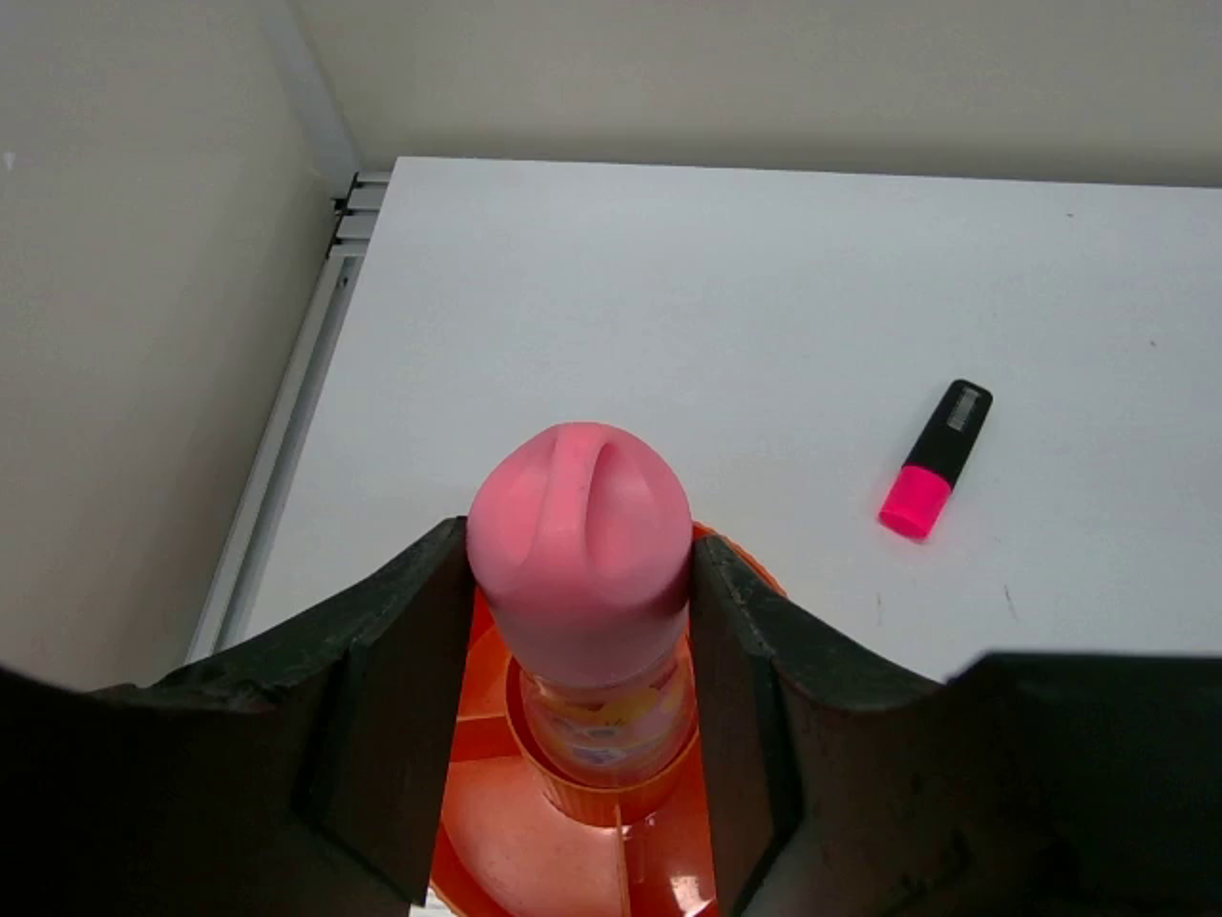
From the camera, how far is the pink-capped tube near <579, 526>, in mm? 122 mm.
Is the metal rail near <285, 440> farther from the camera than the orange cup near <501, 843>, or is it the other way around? The metal rail.
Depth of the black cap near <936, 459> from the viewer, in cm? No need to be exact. 39 cm.
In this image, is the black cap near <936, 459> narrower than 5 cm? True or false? True.
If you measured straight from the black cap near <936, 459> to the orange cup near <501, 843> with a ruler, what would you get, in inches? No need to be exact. 11 in.
